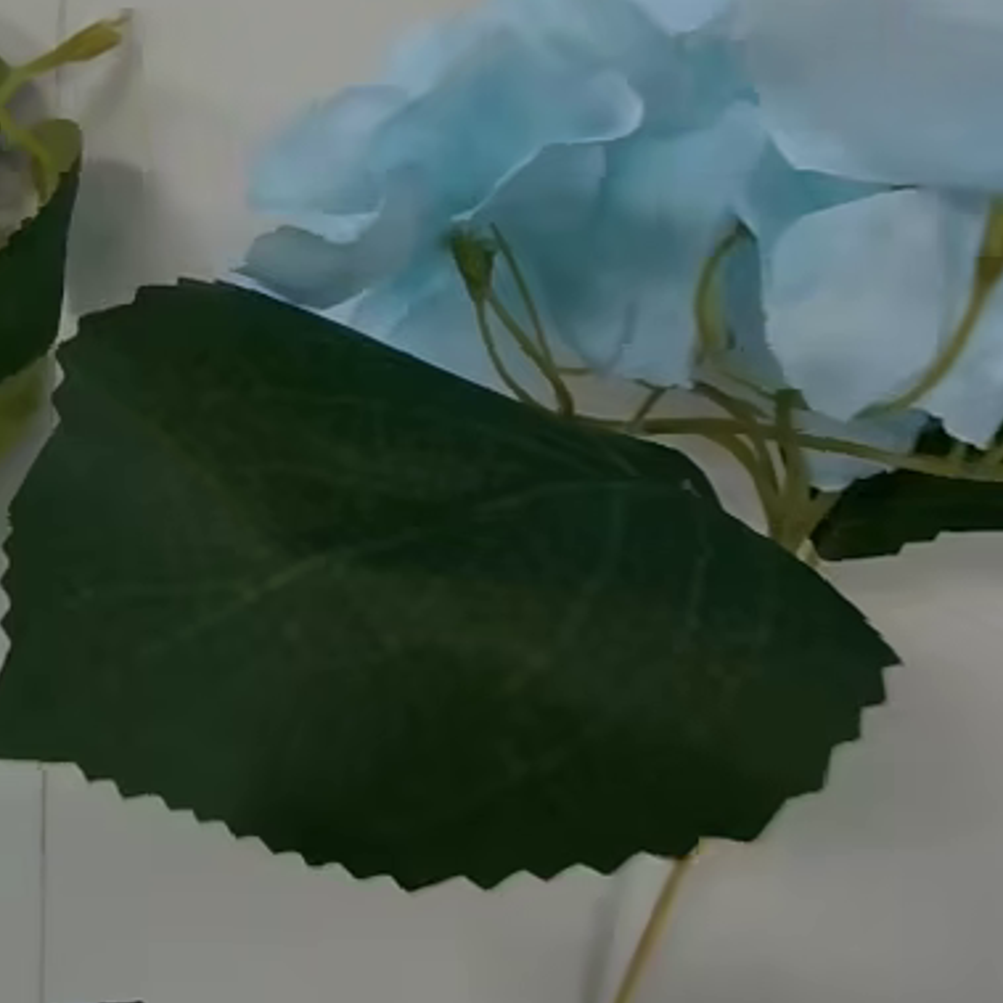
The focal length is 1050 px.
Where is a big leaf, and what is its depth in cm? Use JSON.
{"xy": [284, 578], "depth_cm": 10.2}
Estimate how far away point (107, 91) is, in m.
0.185
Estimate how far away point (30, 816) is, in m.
0.219
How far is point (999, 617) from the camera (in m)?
0.199
